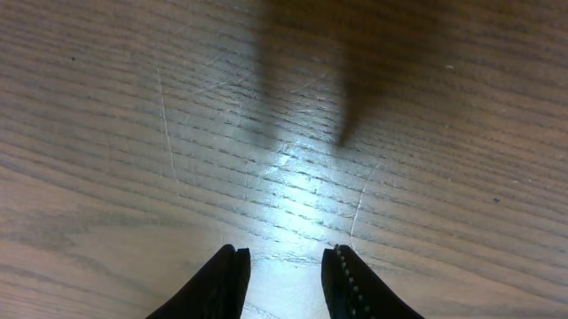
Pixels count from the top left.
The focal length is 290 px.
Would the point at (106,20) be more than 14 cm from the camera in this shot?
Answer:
No
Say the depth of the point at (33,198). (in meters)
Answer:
Looks like 0.144 m.
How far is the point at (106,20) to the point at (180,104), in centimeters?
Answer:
Best guess: 3.6 cm.
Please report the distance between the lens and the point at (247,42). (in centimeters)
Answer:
It's roughly 9.8 cm from the lens.
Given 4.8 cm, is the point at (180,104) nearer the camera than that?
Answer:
No
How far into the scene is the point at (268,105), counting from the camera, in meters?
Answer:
It's roughly 0.109 m from the lens.
